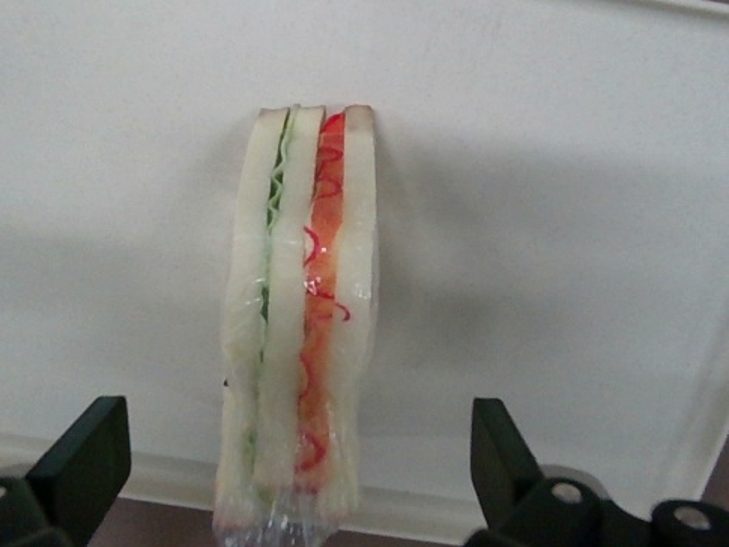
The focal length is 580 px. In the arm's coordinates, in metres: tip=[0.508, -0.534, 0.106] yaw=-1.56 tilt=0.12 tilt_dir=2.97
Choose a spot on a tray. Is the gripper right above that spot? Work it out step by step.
Tray: at (60, 77)
Going straight down, the gripper lands at: (309, 376)
Offset right in the image ≈ -0.105 m
Offset up in the image ≈ 0.088 m
Image right, in the arm's axes = (cos(yaw), sin(yaw)) = (cos(-1.56), sin(-1.56)) = (0.011, -1.000)
Image up, in the arm's axes = (-sin(yaw), cos(yaw)) = (1.000, 0.011)
Move = offset right × image right + offset up × image up = -0.105 × (0.011, -1.000) + 0.088 × (1.000, 0.011) = (0.087, 0.106) m
Target = tip + move = (0.508, -0.534) + (0.087, 0.106) = (0.595, -0.428) m
Length of the move = √(0.087² + 0.106²) = 0.137 m
Lined up (within 0.02 m)? 0.137 ≥ 0.02, so no
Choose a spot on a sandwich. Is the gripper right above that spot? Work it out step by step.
Sandwich: at (299, 319)
Going straight down, the gripper lands at: (309, 376)
Offset right in the image ≈ -0.004 m
Offset up in the image ≈ 0.015 m
Image right, in the arm's axes = (cos(yaw), sin(yaw)) = (cos(-1.56), sin(-1.56)) = (0.011, -1.000)
Image up, in the arm's axes = (-sin(yaw), cos(yaw)) = (1.000, 0.011)
Move = offset right × image right + offset up × image up = -0.004 × (0.011, -1.000) + 0.015 × (1.000, 0.011) = (0.015, 0.004) m
Target = tip + move = (0.508, -0.534) + (0.015, 0.004) = (0.523, -0.530) m
Length of the move = √(0.015² + 0.004²) = 0.016 m
Lined up (within 0.02 m)? 0.016 < 0.02, so yes
